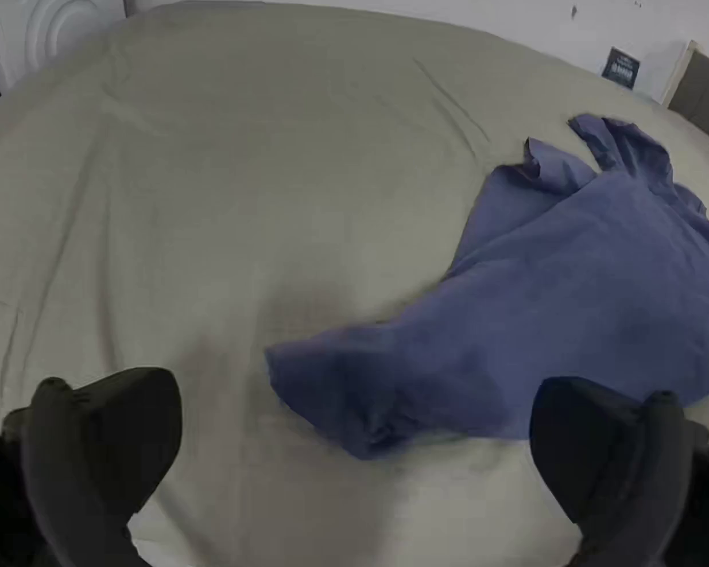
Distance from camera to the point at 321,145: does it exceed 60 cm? no
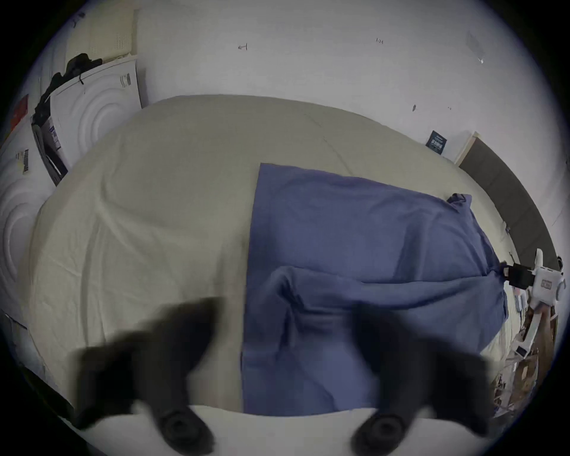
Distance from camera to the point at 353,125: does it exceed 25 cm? yes
